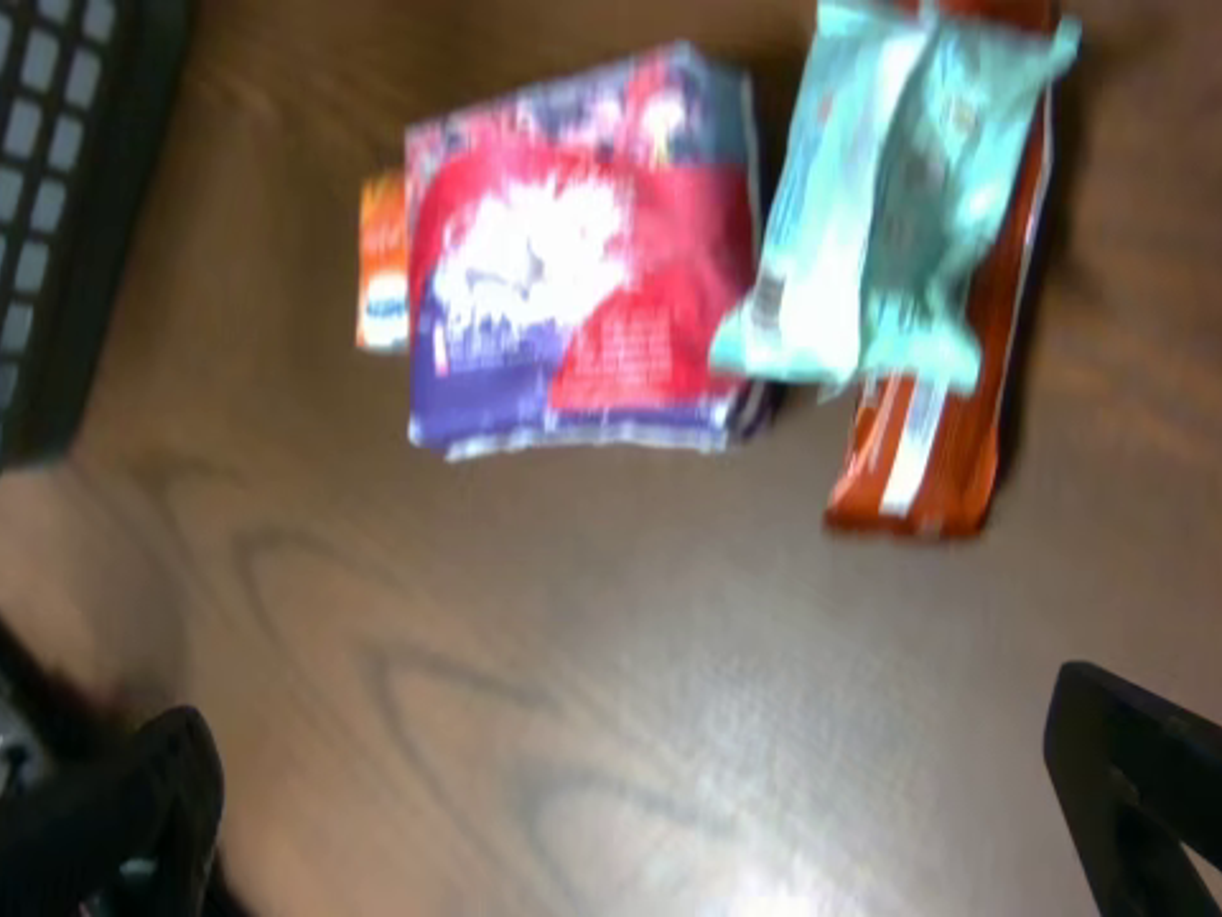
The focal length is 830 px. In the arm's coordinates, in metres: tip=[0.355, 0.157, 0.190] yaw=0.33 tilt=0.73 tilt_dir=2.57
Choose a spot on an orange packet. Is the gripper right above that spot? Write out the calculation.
Orange packet: at (385, 233)
Spot straight below the gripper: (910, 631)
Error right in the picture ≈ -0.196 m
Error up in the picture ≈ 0.157 m
Picture right, in the arm's axes = (cos(yaw), sin(yaw)) = (cos(0.33), sin(0.33)) = (0.946, 0.324)
Picture up, in the arm's axes = (-sin(yaw), cos(yaw)) = (-0.324, 0.946)
Move = error right · picture right + error up · picture up = -0.196 · (0.946, 0.324) + 0.157 · (-0.324, 0.946) = (-0.236, 0.085) m
Goal = tip + move = (0.355, 0.157) + (-0.236, 0.085) = (0.119, 0.242) m
Length of the move = √((-0.236)² + 0.085²) = 0.251 m
Lined up (within 0.02 m)? 0.251 ≥ 0.02, so no
